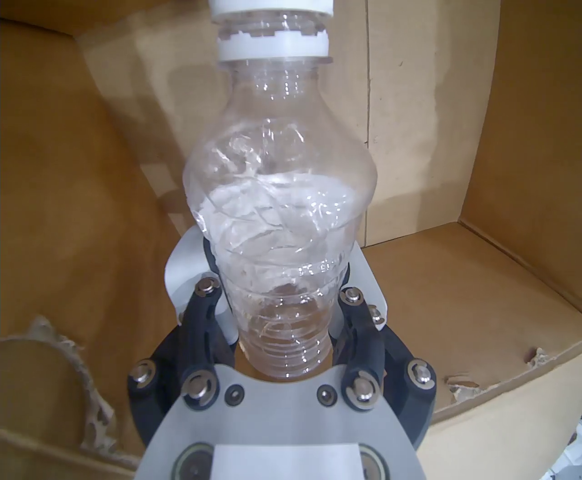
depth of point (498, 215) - 195 mm
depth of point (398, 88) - 163 mm
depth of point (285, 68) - 60 mm
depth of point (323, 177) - 71 mm
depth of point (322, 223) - 74 mm
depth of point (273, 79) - 62 mm
